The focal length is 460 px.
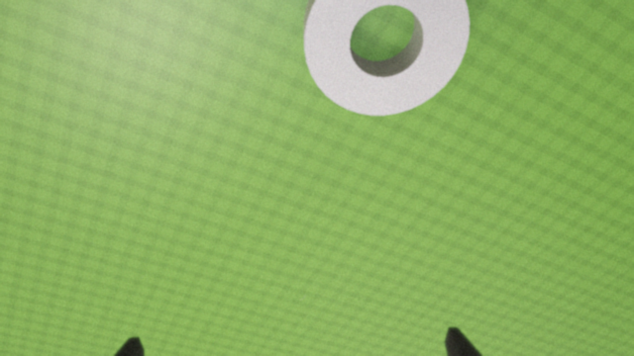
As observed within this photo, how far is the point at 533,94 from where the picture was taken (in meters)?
0.236

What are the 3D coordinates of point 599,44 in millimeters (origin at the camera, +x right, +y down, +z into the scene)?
(137, -65, 221)

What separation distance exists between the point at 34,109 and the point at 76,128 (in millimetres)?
21

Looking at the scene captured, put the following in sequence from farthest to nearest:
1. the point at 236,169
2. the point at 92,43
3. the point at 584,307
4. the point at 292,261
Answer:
the point at 584,307
the point at 292,261
the point at 236,169
the point at 92,43

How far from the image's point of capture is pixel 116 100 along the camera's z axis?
22.7 centimetres

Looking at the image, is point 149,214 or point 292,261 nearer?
point 149,214

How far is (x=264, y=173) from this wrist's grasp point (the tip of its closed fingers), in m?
0.162

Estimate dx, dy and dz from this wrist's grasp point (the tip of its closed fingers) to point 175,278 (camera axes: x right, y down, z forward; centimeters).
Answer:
(-9.0, 3.1, 20.4)

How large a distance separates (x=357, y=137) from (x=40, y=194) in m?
0.182

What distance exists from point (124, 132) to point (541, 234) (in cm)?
26.1

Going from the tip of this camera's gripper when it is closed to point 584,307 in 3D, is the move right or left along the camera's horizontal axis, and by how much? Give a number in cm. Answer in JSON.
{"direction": "right", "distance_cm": 20.8}

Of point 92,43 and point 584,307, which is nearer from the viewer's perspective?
point 92,43

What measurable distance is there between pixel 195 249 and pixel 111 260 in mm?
55

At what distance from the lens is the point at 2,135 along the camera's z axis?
23.6 cm

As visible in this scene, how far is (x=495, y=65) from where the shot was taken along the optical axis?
22.5 centimetres

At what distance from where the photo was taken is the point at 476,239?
0.298m

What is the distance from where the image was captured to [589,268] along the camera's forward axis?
12.60 inches

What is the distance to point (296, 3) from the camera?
8.00 inches

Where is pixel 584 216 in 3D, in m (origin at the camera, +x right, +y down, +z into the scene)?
(0.170, 0.024, 0.289)

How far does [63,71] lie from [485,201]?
0.240m

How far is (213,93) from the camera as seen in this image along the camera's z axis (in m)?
0.227

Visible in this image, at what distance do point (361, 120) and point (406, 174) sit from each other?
0.046 m

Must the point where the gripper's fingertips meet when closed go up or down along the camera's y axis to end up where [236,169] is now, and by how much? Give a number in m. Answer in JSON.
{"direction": "up", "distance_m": 0.041}

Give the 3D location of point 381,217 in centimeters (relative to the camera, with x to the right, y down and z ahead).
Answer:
(4.0, 2.4, 28.2)

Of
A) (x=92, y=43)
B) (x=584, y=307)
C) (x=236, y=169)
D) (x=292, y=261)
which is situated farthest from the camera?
(x=584, y=307)

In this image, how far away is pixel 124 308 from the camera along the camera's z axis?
1.060ft
